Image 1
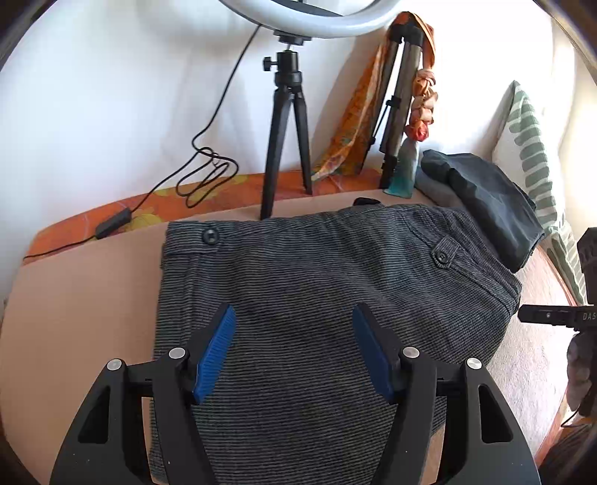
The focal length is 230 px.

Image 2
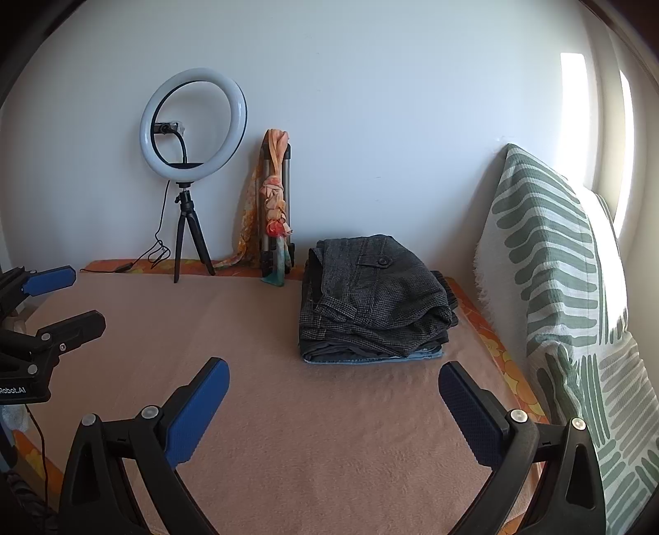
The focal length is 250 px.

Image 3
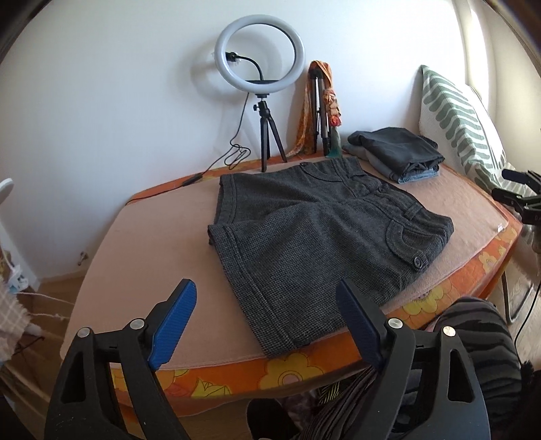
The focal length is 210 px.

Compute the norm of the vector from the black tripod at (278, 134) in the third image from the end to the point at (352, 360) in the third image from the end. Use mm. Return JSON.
{"estimate_mm": 235}
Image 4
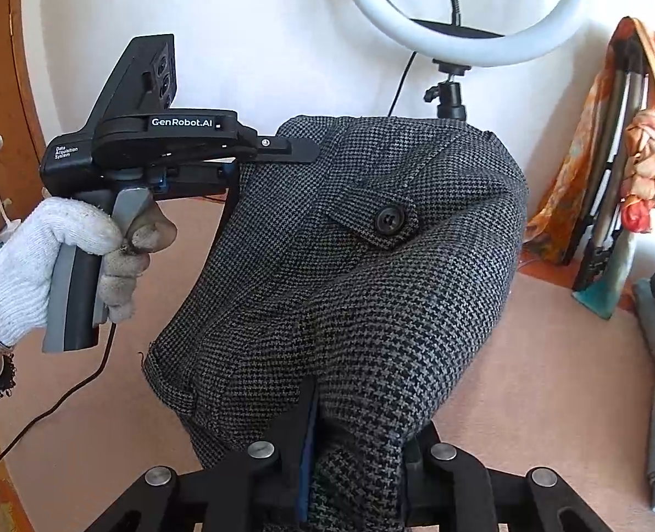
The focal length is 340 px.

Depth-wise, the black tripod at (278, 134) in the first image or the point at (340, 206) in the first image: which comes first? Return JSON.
{"estimate": "black tripod at (278, 134) in the first image"}
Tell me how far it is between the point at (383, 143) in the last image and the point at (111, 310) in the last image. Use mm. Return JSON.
{"estimate_mm": 204}
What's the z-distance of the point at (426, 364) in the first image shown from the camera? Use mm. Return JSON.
{"estimate_mm": 63}
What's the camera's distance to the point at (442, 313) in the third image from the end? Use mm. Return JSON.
{"estimate_mm": 337}
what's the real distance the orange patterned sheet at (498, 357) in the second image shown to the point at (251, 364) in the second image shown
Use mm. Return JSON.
{"estimate_mm": 438}
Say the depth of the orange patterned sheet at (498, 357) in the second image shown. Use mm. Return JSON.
{"estimate_mm": 395}
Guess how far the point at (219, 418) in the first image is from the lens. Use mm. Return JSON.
{"estimate_mm": 126}
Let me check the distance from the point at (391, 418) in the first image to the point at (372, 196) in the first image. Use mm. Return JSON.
{"estimate_mm": 317}
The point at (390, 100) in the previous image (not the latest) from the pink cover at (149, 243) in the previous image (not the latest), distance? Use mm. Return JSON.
{"estimate_mm": 964}
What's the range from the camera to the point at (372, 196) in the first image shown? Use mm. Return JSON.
{"estimate_mm": 353}
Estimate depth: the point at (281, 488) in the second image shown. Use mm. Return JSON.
{"estimate_mm": 197}
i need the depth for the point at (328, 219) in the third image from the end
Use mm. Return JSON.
{"estimate_mm": 586}
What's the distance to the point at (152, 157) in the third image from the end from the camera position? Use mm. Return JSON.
{"estimate_mm": 390}
